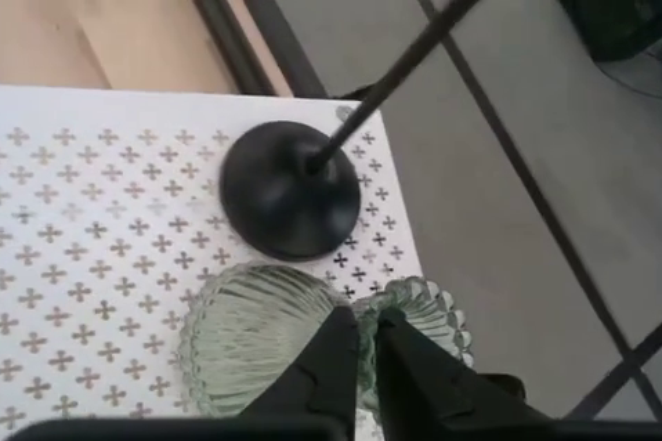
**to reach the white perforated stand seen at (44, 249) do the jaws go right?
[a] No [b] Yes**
[a] No

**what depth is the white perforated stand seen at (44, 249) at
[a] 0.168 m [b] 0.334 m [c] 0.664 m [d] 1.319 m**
[a] 0.168 m

